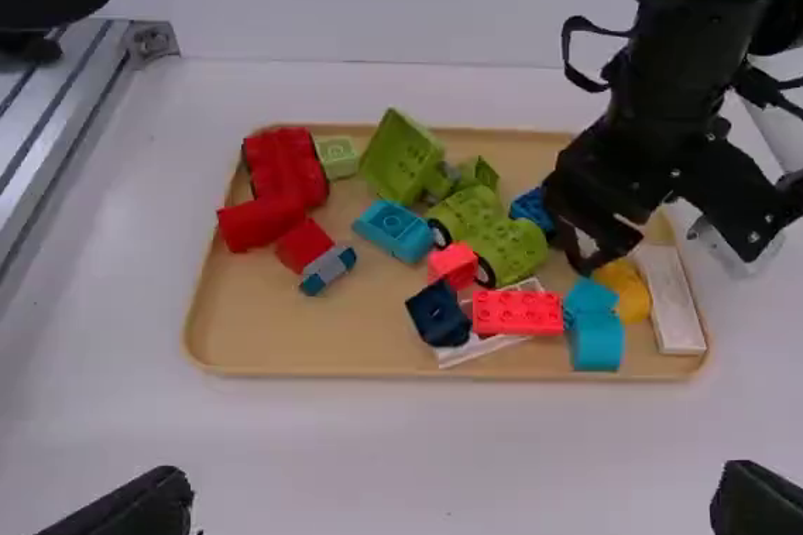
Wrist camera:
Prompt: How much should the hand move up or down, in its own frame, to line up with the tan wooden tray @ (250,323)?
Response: 12.3 centimetres down

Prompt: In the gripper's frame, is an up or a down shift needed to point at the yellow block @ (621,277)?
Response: down

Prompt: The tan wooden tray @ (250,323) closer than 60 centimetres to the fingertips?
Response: yes

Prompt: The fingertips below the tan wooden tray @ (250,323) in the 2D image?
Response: yes

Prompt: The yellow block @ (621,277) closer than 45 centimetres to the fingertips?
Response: yes

